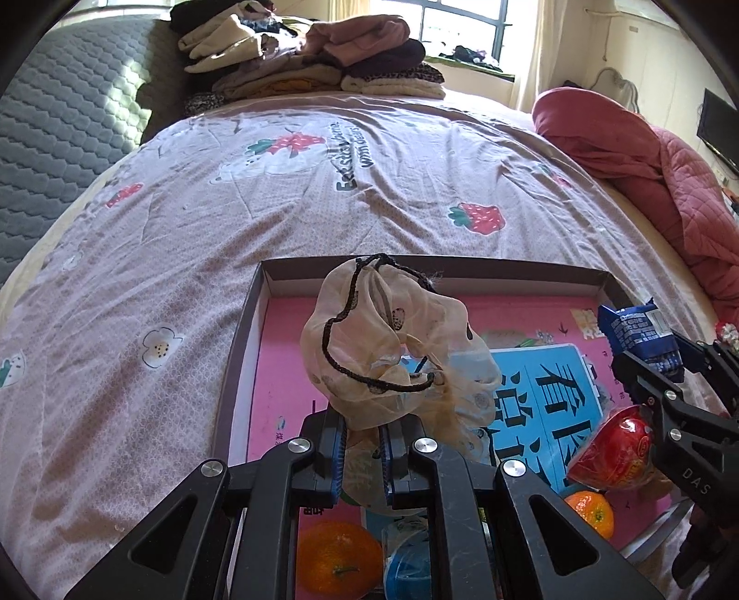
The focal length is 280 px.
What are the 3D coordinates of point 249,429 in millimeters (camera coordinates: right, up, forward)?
(-60, -59, 133)

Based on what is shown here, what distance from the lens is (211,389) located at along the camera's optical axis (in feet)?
0.476

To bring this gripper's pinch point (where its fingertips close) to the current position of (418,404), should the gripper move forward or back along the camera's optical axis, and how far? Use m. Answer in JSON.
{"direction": "back", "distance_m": 0.038}

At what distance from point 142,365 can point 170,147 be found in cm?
49.0

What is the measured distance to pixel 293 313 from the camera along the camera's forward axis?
0.180 m

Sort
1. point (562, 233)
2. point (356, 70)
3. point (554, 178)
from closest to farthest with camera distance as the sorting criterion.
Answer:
point (562, 233), point (554, 178), point (356, 70)

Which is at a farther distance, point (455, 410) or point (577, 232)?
point (577, 232)

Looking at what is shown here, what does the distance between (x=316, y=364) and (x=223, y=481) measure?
0.161 feet

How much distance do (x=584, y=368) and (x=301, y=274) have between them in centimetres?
21.3

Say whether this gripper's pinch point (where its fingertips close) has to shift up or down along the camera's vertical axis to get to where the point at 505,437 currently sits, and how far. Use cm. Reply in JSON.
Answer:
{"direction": "down", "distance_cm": 3.2}

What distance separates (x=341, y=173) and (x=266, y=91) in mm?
833

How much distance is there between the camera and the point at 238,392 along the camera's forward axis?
0.429 ft

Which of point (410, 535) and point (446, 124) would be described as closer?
point (410, 535)

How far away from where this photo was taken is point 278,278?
0.181 m

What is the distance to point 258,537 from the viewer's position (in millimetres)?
43

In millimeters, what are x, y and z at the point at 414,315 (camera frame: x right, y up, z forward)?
(19, 1, 105)

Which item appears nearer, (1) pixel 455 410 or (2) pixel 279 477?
(2) pixel 279 477

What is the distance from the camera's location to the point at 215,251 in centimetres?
20.5

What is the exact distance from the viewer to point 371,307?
0.340 ft

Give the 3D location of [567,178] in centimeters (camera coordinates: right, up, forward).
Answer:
(37.9, 25.8, 38.6)

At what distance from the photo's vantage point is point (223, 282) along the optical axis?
19.2 centimetres

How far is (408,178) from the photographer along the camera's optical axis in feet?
0.996

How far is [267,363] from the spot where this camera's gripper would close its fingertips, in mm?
63

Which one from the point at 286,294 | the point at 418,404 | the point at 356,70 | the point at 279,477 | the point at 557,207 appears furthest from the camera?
the point at 356,70

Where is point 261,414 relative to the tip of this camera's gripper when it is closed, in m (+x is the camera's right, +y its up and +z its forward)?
(-0.055, -0.017, 0.008)

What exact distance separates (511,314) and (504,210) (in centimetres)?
16.7

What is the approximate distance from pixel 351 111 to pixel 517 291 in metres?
0.505
